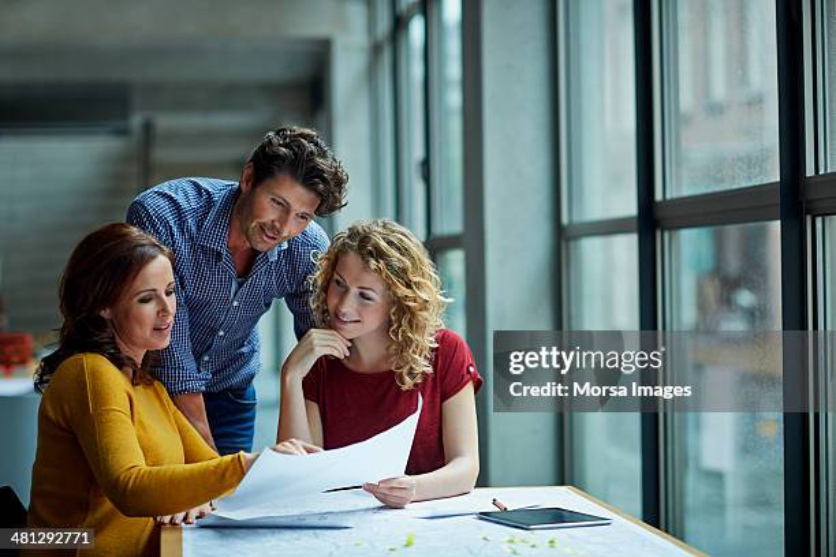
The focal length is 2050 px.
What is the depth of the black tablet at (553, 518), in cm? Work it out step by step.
Opposite edges: (479, 518), (608, 518)
True size ~ 23.6 cm
Size in the image = 608 - 479 = 129 px
Distance from the camera = focal length * true size / size in the image = 2050 * 23.6 / 129 = 375.0 cm
